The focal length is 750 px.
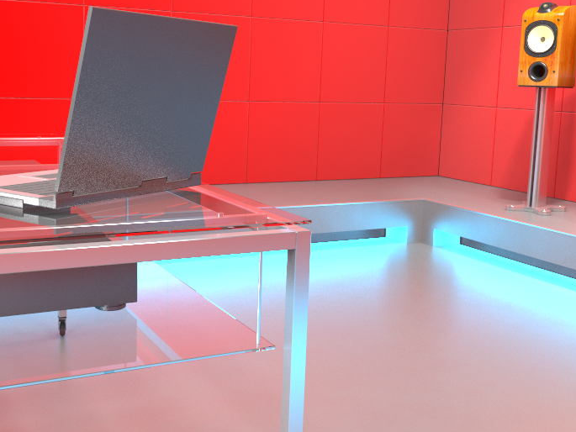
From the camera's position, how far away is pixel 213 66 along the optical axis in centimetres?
122

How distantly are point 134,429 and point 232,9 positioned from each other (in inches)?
117

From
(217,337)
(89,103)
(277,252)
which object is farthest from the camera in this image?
(277,252)

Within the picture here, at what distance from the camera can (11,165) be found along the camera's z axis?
1547mm

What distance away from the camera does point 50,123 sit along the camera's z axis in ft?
12.8

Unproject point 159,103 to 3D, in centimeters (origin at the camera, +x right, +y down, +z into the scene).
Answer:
(-20, -17, 114)

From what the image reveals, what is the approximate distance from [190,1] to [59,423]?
2860 millimetres

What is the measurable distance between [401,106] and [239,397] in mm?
3282

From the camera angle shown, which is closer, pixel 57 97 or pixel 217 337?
pixel 217 337

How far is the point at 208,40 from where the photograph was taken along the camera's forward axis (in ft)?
3.88

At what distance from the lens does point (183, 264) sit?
11.6 ft

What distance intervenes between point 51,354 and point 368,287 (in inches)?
91.8

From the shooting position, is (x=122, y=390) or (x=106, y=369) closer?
(x=106, y=369)

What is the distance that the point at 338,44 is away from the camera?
4.69 metres

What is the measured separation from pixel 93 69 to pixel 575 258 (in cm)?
283

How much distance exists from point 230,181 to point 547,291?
1.93 m

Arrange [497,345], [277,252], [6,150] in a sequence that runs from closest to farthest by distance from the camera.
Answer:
[6,150] < [497,345] < [277,252]

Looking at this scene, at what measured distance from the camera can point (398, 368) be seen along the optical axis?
2390 mm

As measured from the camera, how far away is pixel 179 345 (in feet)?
3.74

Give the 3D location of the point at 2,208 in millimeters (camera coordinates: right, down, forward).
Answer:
(-413, -10, 1056)

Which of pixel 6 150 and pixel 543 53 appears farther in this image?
pixel 543 53

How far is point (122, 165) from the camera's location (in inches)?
44.2

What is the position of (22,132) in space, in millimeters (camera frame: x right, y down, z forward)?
(-1399, -439, 3834)
